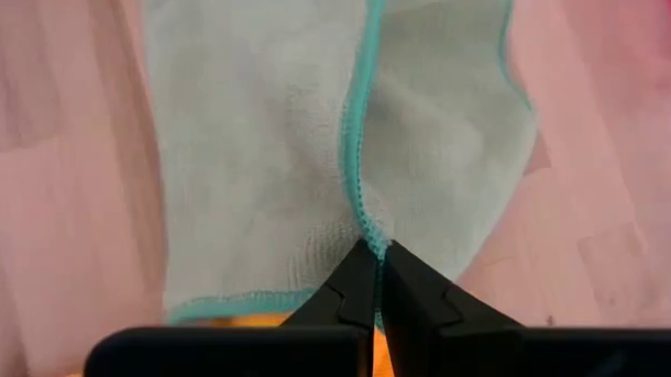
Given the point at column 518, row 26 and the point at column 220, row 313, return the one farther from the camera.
the point at column 518, row 26
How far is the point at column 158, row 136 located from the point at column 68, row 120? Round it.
5 centimetres
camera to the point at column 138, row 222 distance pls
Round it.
21 centimetres
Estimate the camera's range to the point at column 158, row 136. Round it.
21 centimetres
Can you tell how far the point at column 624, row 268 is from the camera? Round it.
23 centimetres
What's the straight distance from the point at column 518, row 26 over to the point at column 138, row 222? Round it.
28 centimetres
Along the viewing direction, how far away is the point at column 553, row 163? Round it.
24 centimetres
